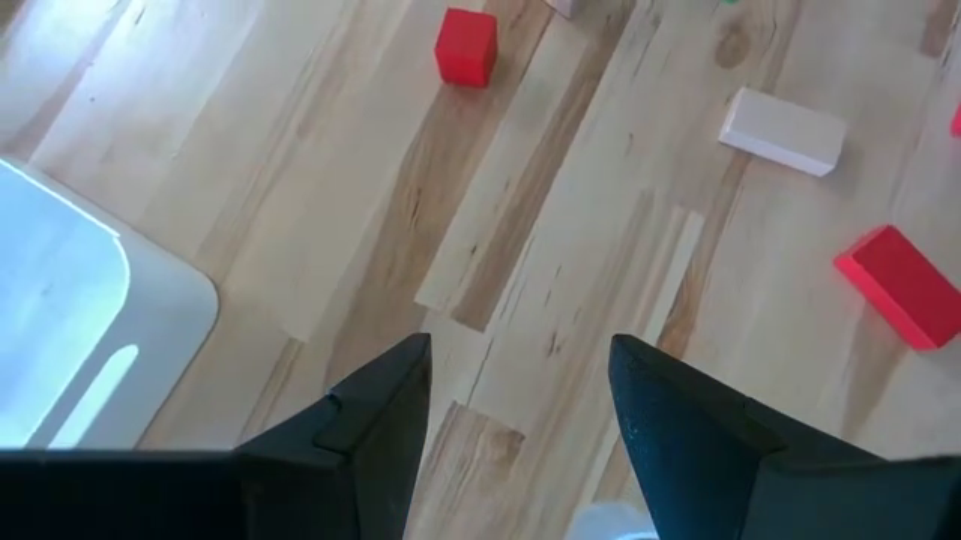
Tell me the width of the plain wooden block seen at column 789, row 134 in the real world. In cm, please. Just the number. 3.3
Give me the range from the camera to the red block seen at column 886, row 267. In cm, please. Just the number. 25.0
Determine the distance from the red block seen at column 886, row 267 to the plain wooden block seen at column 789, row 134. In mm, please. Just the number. 86
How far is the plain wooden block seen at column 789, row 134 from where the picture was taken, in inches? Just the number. 10.5
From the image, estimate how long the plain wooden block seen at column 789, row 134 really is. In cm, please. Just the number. 6.2
